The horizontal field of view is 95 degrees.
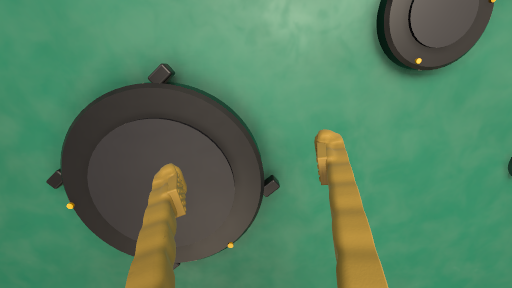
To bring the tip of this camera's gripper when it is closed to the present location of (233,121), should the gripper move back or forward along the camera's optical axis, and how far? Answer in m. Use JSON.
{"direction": "forward", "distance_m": 0.106}

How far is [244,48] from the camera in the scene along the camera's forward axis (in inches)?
11.07

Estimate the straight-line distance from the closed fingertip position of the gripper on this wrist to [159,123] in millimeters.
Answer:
148

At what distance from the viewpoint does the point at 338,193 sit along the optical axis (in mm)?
98

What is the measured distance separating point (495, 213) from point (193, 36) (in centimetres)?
52.3

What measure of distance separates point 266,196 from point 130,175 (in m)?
0.175

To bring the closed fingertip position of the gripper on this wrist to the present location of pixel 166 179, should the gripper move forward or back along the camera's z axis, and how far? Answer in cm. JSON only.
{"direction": "back", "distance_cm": 2.1}

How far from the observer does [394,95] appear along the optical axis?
30.6 cm

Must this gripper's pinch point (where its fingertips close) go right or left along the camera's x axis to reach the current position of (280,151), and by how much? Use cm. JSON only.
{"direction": "right", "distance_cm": 3.9}

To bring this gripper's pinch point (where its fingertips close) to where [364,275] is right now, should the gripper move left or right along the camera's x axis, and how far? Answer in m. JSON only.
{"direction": "right", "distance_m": 0.034}

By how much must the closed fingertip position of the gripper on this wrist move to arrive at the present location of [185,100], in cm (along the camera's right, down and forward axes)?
(-7.6, -6.3, 9.6)

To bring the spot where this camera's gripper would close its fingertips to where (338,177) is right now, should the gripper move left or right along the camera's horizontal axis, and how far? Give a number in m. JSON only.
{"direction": "right", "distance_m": 0.044}

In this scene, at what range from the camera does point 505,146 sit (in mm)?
336

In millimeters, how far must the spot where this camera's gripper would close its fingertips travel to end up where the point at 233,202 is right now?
157

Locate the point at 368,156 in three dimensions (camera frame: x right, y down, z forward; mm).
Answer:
(160, 18, 333)

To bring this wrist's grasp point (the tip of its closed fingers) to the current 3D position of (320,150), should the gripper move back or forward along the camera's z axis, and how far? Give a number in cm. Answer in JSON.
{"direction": "back", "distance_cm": 3.2}

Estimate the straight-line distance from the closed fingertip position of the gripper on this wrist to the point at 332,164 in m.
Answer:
0.066

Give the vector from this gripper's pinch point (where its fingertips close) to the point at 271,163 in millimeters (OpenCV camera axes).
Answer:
(27, 14, 158)

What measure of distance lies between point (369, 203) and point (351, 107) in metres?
0.155

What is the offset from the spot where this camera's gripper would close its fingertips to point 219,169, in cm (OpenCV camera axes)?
(-4.0, 1.9, 11.8)
